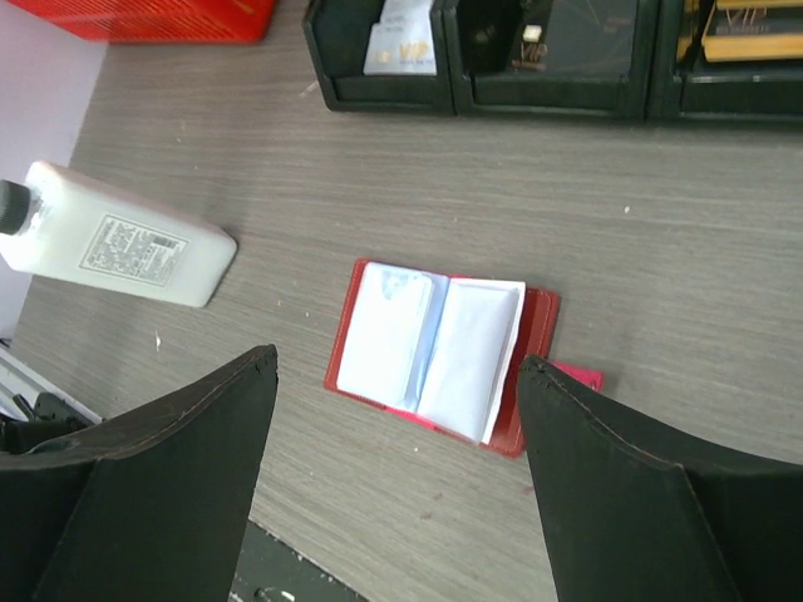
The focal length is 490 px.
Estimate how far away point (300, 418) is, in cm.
38.6
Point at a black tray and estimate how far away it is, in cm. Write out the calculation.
Pixel: (483, 30)
Edge pixels: (449, 59), (651, 59)
Size in pixels = 651 − 449 = 202 px
Real size ≈ 11.7 cm
Distance = focal length × real size / size in pixels = 490 × 11.7 / 202 = 28.4 cm
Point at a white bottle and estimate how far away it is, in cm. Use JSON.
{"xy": [73, 228], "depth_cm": 34.4}
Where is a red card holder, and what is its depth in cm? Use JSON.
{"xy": [540, 312], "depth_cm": 29.4}
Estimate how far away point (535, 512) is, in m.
0.286
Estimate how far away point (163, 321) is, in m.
0.499
